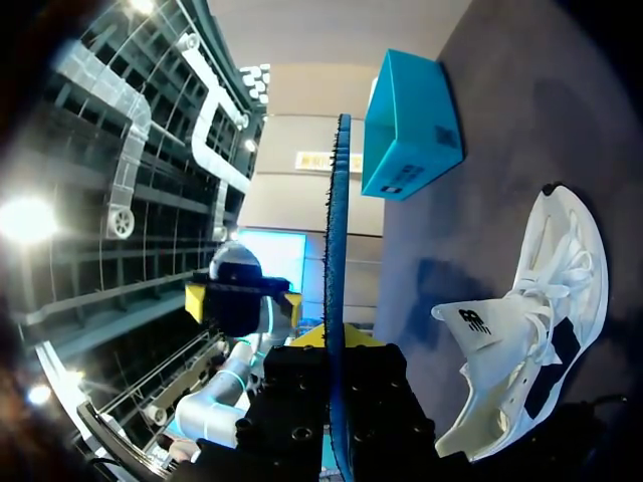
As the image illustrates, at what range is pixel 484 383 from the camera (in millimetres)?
78

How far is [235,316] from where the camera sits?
25.3 centimetres

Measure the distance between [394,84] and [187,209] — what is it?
20.518 feet

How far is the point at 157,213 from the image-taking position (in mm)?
3770

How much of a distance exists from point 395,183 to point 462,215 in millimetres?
221

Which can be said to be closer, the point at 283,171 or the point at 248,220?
the point at 248,220

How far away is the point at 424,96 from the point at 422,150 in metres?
0.132

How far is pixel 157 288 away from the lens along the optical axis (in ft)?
13.005

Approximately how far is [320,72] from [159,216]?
16.092 ft

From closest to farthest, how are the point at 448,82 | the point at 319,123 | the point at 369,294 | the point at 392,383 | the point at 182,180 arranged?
1. the point at 392,383
2. the point at 448,82
3. the point at 369,294
4. the point at 319,123
5. the point at 182,180

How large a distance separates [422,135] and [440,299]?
32.5 centimetres

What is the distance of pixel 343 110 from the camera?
6.953ft

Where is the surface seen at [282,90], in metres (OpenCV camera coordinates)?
(-0.581, -1.717, 1.813)

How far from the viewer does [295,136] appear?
2.156m

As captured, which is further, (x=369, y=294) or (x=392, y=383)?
(x=369, y=294)

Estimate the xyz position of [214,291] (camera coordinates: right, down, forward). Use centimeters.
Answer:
(-14.8, 5.5, 22.4)

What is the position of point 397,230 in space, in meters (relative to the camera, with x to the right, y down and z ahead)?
(0.214, -0.058, 0.714)

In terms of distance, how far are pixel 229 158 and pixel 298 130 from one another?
503.4cm

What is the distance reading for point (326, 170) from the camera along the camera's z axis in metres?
2.139

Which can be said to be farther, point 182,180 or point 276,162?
point 182,180

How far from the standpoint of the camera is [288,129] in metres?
2.155

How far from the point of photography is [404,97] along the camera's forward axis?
12.39 inches

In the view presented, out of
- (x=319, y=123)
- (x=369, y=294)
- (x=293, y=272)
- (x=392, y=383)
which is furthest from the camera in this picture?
(x=319, y=123)
